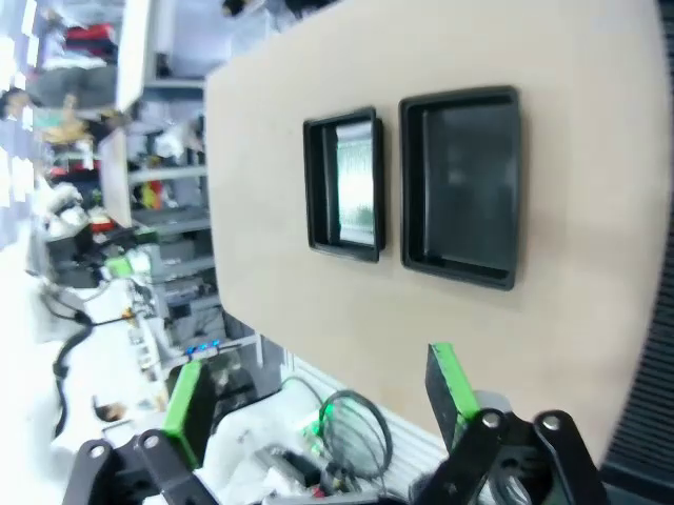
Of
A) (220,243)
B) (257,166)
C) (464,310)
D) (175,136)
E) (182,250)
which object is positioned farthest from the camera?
(182,250)

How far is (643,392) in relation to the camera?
23.9 cm

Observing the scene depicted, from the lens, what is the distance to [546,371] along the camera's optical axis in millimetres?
337

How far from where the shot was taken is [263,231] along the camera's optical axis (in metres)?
0.713

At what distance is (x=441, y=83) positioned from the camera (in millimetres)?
371

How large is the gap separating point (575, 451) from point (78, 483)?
0.431 ft

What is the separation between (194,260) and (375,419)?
199.6cm

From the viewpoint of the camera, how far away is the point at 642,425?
9.39 inches

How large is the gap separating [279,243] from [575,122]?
0.513 m

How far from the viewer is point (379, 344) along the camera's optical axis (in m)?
0.522

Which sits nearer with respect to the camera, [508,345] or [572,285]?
[572,285]

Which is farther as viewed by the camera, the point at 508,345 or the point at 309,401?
the point at 309,401

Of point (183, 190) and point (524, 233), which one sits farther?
point (183, 190)

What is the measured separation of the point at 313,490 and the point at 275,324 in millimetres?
618

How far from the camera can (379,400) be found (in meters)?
0.543

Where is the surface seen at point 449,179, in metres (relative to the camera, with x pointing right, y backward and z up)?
(0.119, -0.389, 0.088)

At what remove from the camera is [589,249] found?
11.33 inches

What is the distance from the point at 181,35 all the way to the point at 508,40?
349.9 centimetres

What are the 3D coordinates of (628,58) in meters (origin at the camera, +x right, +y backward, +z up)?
(0.244, -0.219, 0.171)

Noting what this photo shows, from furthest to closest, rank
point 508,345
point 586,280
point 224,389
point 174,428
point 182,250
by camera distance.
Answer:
point 224,389 → point 182,250 → point 508,345 → point 586,280 → point 174,428

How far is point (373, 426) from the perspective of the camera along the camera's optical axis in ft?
2.576

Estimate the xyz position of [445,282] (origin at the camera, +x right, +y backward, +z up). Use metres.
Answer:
(0.122, -0.419, -0.023)

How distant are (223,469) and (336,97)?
76.5 centimetres
